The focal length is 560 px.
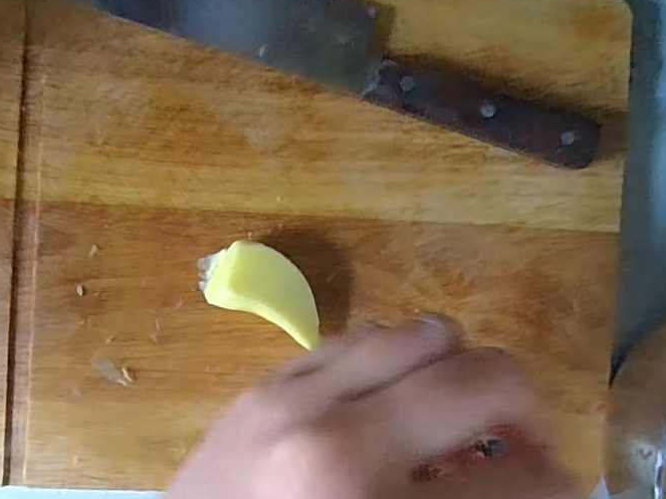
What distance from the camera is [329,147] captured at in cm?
29.7

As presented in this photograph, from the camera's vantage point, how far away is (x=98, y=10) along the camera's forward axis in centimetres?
29.1

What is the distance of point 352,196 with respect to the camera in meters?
0.299

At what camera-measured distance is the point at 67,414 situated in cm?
28.4

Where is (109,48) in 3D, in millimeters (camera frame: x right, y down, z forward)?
(-115, -103, 290)

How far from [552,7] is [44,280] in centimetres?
30.7

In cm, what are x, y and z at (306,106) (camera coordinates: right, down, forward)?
(-1.4, -7.5, 29.6)

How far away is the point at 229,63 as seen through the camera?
294 millimetres

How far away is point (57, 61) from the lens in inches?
11.32

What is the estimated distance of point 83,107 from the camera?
28.7 cm

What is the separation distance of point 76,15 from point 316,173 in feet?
0.480

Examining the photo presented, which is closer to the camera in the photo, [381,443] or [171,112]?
[381,443]

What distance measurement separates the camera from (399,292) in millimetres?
301

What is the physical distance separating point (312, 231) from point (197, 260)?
62 millimetres

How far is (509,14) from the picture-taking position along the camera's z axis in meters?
0.309

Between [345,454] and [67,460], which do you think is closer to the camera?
[345,454]

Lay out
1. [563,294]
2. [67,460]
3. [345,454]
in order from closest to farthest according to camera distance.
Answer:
[345,454] < [67,460] < [563,294]

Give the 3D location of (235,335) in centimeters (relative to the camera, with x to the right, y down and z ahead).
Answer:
(-5.2, 4.6, 29.4)

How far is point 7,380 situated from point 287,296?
5.96 inches

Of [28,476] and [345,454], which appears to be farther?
[28,476]

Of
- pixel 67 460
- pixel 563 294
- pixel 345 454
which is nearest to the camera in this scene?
pixel 345 454

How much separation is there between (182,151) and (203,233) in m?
0.044

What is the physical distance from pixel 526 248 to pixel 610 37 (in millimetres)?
124
